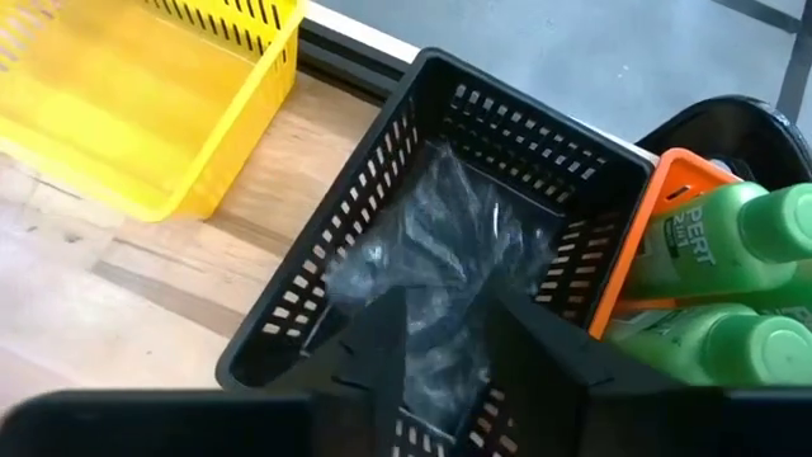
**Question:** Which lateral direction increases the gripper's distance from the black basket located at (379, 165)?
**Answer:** right

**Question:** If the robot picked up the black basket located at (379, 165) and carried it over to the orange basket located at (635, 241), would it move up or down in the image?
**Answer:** down

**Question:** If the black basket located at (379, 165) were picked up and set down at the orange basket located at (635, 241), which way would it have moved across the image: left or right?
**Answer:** right

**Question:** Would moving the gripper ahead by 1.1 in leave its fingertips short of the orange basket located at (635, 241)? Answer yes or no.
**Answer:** yes

